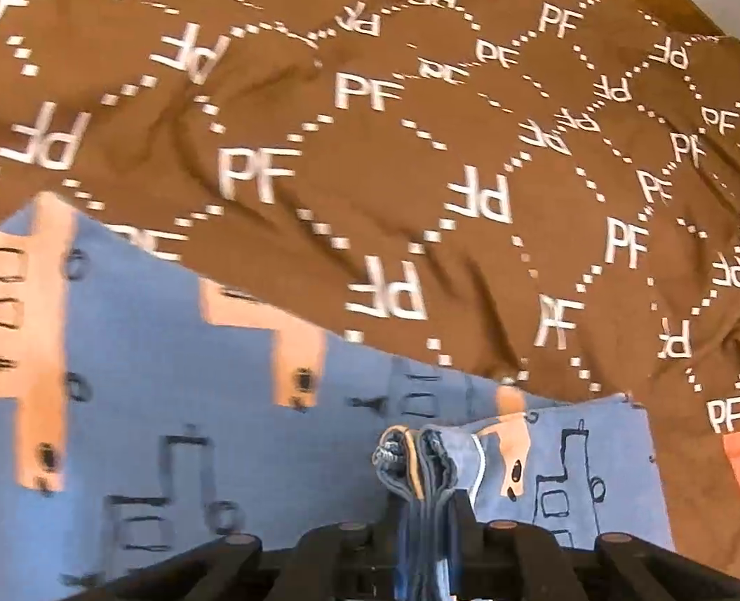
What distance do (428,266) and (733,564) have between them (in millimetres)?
241

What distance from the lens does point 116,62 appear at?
7.19 inches

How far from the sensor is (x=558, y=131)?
299 millimetres

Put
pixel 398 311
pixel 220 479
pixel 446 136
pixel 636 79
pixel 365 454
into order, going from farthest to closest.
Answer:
pixel 636 79, pixel 446 136, pixel 398 311, pixel 365 454, pixel 220 479

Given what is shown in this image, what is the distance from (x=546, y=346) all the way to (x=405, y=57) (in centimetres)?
18.3

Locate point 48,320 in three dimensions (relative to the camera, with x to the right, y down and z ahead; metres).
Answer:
(-0.106, 0.003, 0.147)

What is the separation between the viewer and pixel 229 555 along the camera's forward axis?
0.08 metres

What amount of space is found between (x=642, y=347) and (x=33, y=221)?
296 mm

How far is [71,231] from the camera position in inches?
6.10

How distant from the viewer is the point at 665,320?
27.9 cm

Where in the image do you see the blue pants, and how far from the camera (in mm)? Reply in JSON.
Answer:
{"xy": [153, 444], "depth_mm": 152}

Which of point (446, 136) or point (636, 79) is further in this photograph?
point (636, 79)

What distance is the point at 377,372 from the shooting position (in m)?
0.19

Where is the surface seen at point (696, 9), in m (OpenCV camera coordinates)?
(0.318, -0.318, 0.396)

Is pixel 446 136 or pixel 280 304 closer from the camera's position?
pixel 280 304

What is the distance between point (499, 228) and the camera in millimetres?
230

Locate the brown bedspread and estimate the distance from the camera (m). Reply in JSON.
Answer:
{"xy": [386, 170], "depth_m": 0.222}

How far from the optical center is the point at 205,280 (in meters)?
0.17

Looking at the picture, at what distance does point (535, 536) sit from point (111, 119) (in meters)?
0.21
